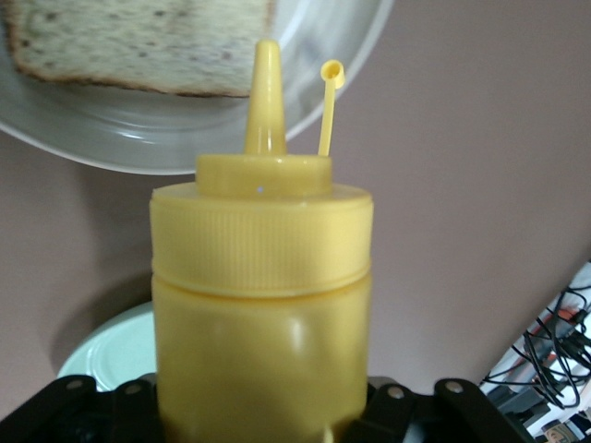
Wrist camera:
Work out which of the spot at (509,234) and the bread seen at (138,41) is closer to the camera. bread seen at (138,41)
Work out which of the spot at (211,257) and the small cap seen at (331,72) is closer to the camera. spot at (211,257)
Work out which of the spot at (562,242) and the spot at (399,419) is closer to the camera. spot at (399,419)
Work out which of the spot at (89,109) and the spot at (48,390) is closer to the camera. spot at (48,390)
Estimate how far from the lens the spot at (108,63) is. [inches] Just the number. 6.0
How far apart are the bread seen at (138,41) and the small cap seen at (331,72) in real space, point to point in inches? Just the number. 3.3
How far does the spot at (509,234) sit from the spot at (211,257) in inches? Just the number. 14.9
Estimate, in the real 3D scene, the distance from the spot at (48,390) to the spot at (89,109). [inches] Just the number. 4.9
